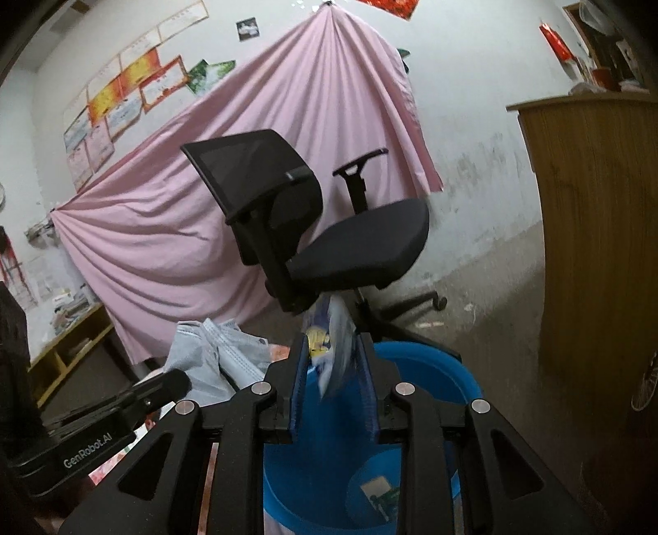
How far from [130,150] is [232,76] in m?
0.626

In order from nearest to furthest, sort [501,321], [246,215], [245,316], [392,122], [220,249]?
[246,215]
[501,321]
[392,122]
[220,249]
[245,316]

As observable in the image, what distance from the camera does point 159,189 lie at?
90.1cm

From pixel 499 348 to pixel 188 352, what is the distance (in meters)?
0.901

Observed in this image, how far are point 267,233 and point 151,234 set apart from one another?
0.826 metres

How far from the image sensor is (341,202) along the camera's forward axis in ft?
3.365

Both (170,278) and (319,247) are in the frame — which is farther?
(170,278)

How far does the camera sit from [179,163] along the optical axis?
886mm

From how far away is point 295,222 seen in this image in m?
0.868

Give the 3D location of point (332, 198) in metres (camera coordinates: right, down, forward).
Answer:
(0.025, -0.315, 1.016)

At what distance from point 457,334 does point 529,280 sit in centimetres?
46.5

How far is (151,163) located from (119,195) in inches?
9.89

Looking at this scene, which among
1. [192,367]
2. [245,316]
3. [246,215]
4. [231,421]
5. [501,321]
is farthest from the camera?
[245,316]

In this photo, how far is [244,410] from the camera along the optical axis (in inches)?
2.60

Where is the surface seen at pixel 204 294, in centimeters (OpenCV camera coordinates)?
(-55.9, 9.2, 106.0)

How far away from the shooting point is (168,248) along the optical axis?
3.211ft

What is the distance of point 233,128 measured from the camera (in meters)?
0.884

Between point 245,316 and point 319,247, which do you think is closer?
point 319,247

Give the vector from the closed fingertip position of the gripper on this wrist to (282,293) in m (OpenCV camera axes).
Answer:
(-0.102, 0.008, 0.443)

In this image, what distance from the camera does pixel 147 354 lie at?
1.120m

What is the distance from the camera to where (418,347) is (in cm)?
30.5

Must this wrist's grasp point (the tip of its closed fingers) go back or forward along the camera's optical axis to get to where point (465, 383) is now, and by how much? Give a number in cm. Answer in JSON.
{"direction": "forward", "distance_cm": 9.3}

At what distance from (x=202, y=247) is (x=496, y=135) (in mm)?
1607

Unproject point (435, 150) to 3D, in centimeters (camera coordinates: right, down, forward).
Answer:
(51.9, -58.8, 101.7)

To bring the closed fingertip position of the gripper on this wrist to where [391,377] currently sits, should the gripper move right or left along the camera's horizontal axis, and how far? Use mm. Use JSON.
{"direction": "right", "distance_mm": 23}

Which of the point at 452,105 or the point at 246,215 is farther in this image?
the point at 452,105

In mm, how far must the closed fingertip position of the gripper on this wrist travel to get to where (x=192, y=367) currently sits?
104
